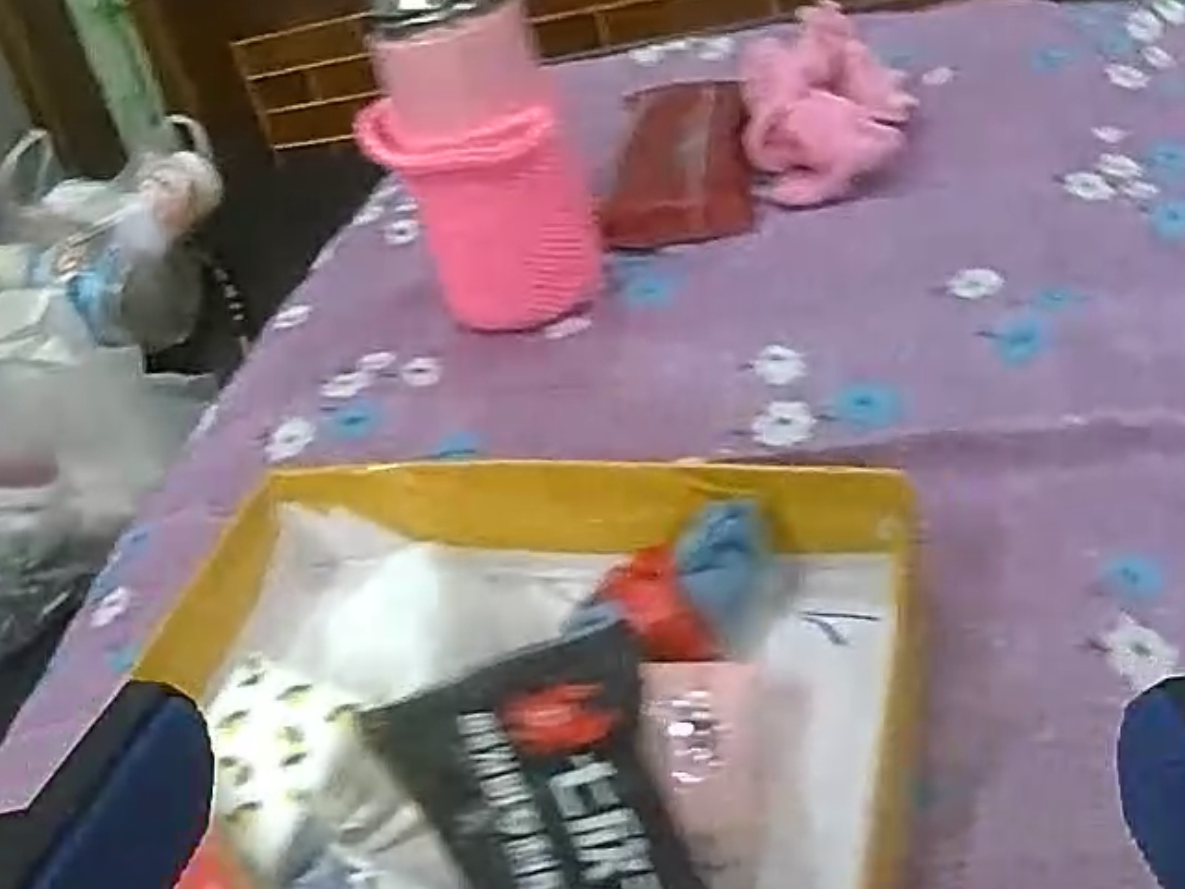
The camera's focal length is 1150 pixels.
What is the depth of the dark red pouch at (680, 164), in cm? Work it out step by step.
Physical span ≈ 6.5 cm
Endpoints: (614, 172), (743, 158)
Span in the image = √((743 − 614)² + (172 − 158)²) = 130 px
Depth = focal length × physical span ÷ span in the image = 1150 × 6.5 ÷ 130 = 57.5 cm
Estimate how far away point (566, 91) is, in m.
0.73
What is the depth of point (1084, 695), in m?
0.28
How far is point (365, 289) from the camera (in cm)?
55.9
